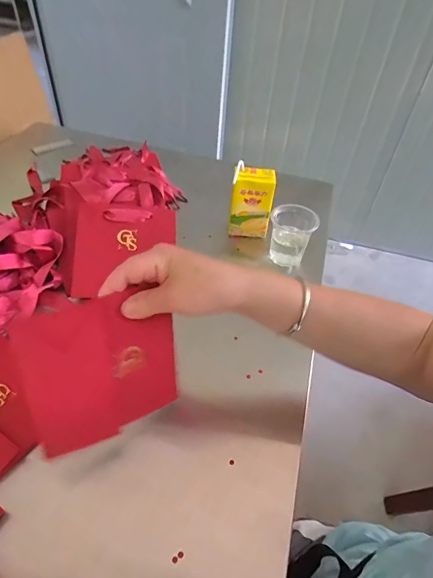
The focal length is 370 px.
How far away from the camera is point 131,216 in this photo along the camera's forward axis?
0.544 m

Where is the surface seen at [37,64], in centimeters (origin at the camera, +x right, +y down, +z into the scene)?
(-86.0, -107.8, 178.4)

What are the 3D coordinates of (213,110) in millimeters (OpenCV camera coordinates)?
(-13, -801, 1662)

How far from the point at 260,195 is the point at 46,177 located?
42.3cm

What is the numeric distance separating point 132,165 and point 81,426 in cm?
51.1

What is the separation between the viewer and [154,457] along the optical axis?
0.463 metres

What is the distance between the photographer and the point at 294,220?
58.7cm

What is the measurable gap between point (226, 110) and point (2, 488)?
1.608 meters

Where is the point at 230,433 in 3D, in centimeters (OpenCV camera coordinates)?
(2.0, 20.2, 51.8)

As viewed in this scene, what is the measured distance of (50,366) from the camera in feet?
1.002

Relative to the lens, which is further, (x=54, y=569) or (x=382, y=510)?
(x=382, y=510)

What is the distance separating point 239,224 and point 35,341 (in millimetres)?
407

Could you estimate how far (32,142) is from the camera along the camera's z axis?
828mm

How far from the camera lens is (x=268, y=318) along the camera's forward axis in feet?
1.156

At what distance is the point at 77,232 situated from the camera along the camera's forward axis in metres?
0.529

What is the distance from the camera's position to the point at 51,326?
0.956ft

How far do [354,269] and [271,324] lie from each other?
5.607 feet

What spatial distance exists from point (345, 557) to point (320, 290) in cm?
31.0

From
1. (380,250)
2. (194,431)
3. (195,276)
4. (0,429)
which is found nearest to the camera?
(195,276)

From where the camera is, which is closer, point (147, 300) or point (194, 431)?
point (147, 300)

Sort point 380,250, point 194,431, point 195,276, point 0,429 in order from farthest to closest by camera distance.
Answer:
point 380,250 → point 194,431 → point 0,429 → point 195,276

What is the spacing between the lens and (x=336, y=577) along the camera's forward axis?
0.372 metres
